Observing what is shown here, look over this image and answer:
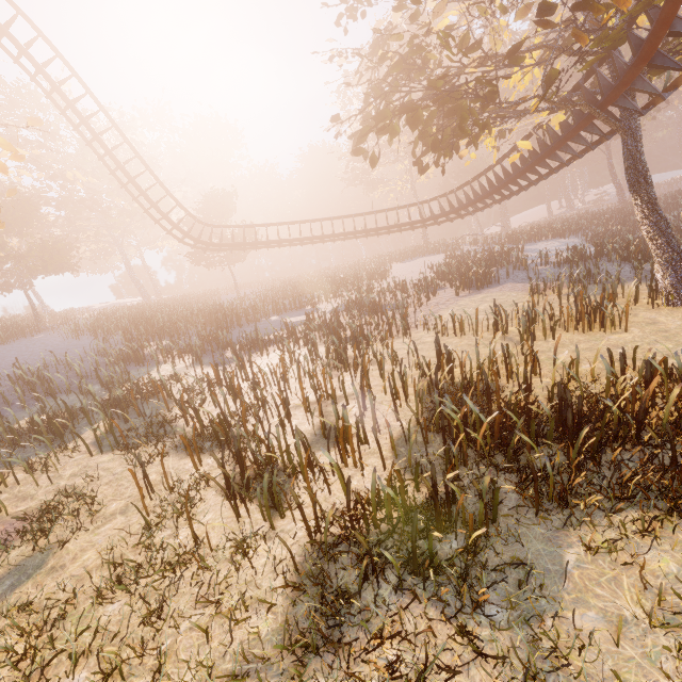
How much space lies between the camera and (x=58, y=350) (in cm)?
2147

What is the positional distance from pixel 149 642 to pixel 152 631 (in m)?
0.14

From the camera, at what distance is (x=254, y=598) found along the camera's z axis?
466cm

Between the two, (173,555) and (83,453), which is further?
(83,453)

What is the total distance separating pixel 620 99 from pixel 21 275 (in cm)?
4300

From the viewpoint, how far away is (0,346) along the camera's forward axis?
25.9 m

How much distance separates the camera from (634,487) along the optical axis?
5312 mm

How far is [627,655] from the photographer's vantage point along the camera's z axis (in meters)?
3.52

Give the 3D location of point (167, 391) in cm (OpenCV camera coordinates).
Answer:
(-612, 179, 1205)

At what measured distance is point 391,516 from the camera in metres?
5.39

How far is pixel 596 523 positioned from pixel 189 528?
6607 millimetres

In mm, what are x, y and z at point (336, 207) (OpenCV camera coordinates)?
(-1078, -30051, 76625)

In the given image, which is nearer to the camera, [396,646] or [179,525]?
[396,646]

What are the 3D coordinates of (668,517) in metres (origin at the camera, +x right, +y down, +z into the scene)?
(4.59, 2.47, 4.78)

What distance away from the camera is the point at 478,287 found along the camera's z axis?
1834 cm

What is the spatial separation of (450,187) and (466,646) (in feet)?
192

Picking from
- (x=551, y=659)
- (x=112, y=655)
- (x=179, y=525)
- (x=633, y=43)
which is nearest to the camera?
(x=551, y=659)

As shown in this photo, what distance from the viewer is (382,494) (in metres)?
5.78

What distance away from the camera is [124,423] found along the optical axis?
1097 centimetres

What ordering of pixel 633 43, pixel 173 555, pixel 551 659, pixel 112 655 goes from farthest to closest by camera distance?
pixel 633 43, pixel 173 555, pixel 112 655, pixel 551 659

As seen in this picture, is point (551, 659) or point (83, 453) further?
point (83, 453)

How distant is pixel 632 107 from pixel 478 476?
1262 centimetres

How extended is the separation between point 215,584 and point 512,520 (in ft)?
14.6
